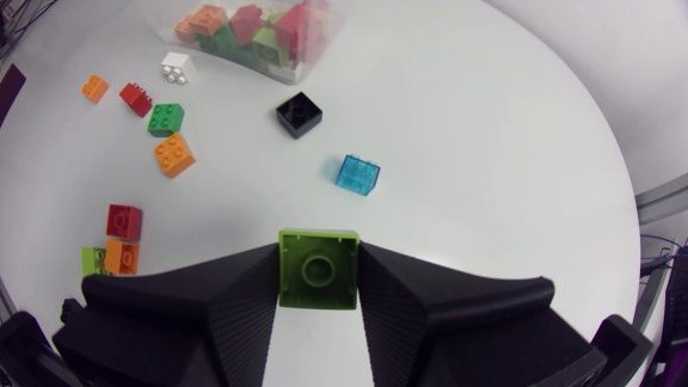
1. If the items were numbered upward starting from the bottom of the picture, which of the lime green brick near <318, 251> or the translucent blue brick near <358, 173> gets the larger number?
the translucent blue brick
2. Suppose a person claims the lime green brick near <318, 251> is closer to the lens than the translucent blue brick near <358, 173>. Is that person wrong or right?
right
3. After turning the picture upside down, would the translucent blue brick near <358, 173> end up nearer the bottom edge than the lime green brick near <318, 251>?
yes
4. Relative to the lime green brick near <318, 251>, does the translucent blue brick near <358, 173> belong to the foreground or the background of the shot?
the background
